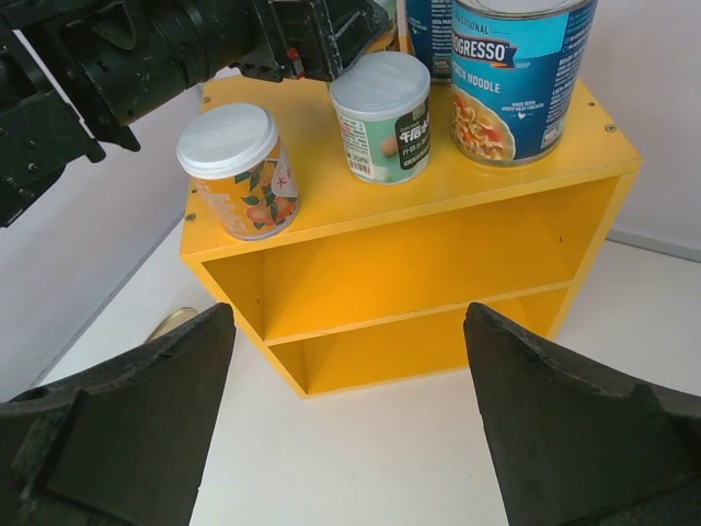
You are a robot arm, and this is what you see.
Prompt: Bucketing x into two bins where bin 0 is the right half, which does the Progresso can at (517,48) fall in, column 0 or column 1?
Response: Column 0.

Prompt: In this photo, which edge of the yellow can at (230,148) faces toward the Progresso can at (517,48): right or left?
Response: Right.

Prompt: For someone behind the camera facing the same way, is the yellow can at (230,148) on their right-hand side?
Response: No.

